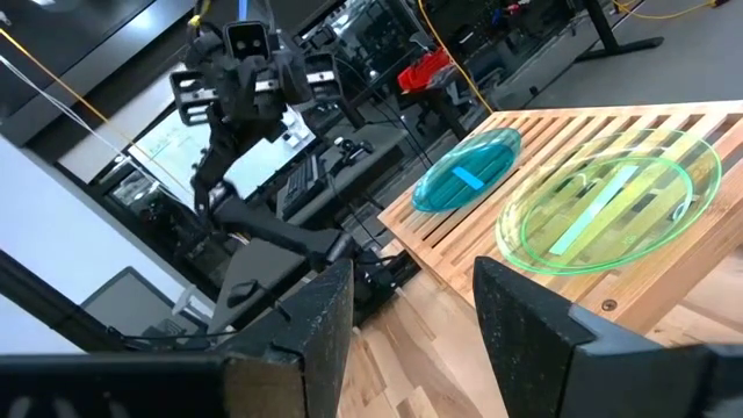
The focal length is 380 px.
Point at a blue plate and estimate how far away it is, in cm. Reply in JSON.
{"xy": [470, 168], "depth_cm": 48.4}
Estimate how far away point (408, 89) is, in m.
2.765
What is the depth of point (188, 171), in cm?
323.0
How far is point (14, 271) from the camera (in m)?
0.546
